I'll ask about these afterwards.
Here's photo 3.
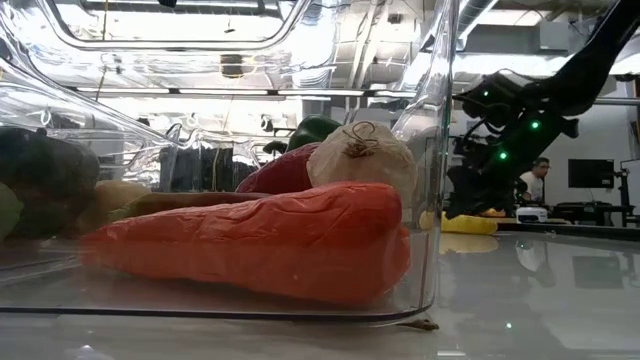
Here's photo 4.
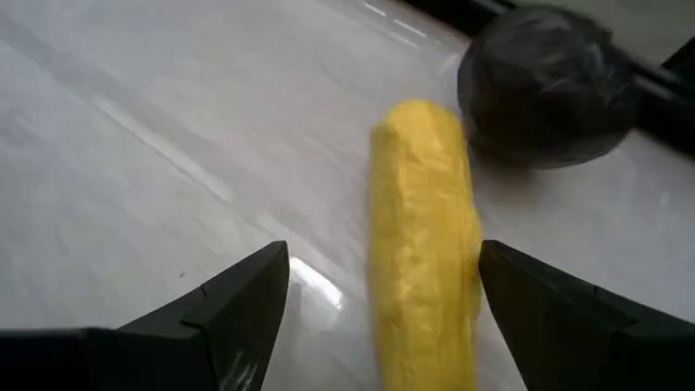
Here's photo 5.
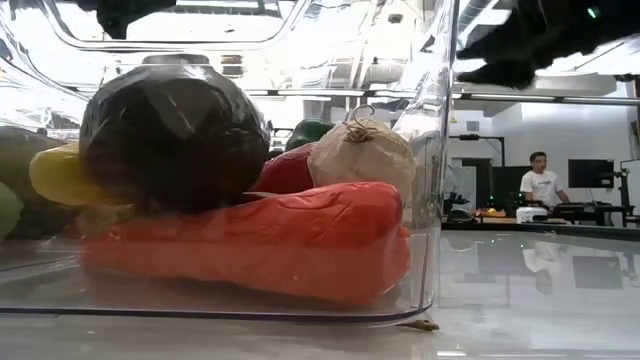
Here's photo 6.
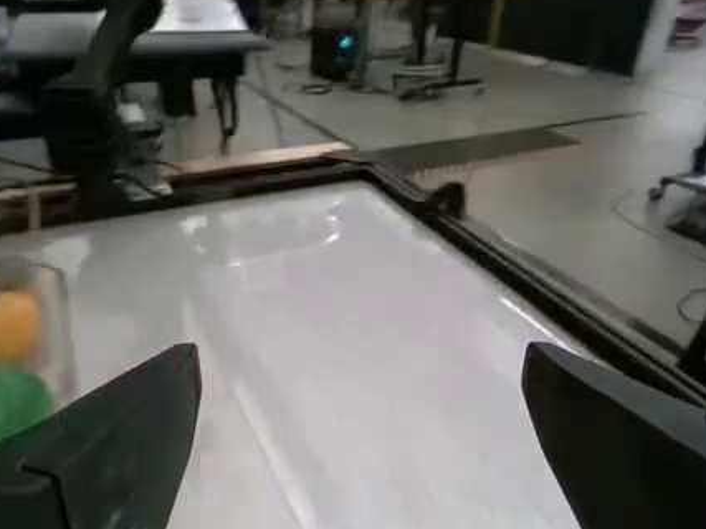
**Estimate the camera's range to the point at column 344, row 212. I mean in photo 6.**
Around 28.1 inches.

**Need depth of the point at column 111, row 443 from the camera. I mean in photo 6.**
I'd estimate 2.6 inches.

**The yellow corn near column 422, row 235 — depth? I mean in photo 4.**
Looks like 4.3 inches.

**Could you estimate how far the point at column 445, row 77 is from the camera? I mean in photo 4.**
That's 7.6 inches.

